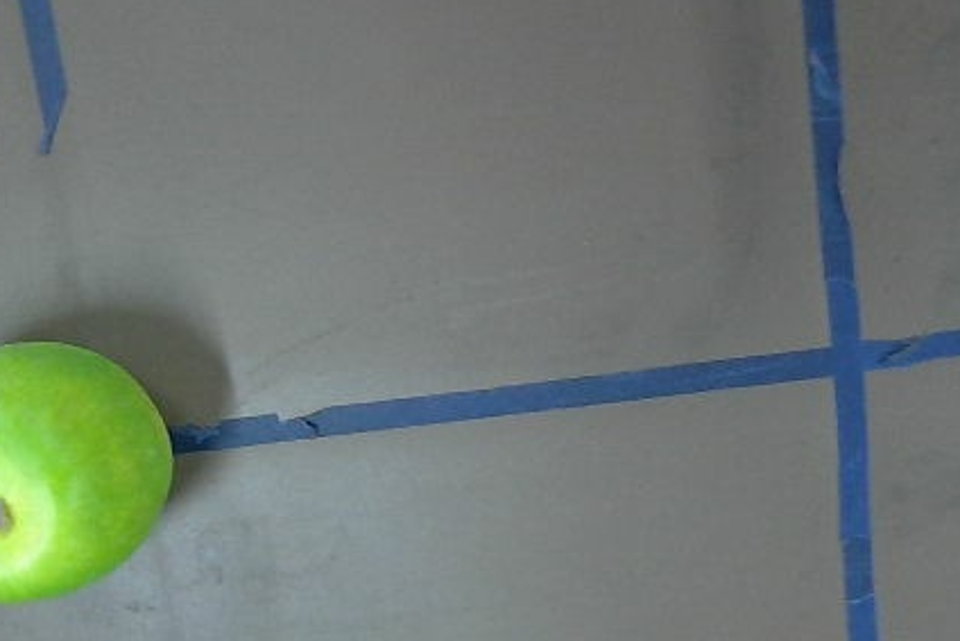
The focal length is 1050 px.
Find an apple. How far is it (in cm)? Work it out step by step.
Position in the image: (30, 454)
Edges: (28, 343), (28, 601)
Span in the image = 601 - 343 = 258 px
Actual span ≈ 7.6 cm
Depth = focal length * actual span / span in the image = 1050 * 7.6 / 258 = 30.9 cm
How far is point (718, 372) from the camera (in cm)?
34.4
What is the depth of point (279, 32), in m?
0.325
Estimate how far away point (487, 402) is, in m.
0.349
